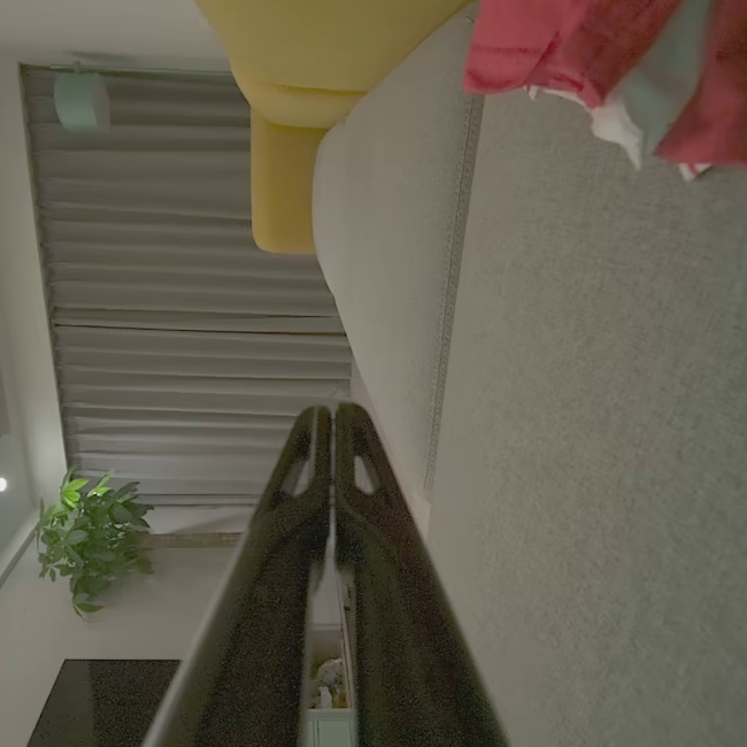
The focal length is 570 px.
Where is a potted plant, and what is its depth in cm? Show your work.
Location: (93, 526)
Endpoints: (41, 575), (140, 503)
Size in the image = √((140 − 41)² + (575 − 503)²) = 122 px
Real size ≈ 77.4 cm
Distance = focal length × real size ÷ size in the image = 570 × 77.4 ÷ 122 = 361.6 cm
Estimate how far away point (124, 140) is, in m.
3.47
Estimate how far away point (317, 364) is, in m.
4.02
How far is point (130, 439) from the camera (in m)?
4.12
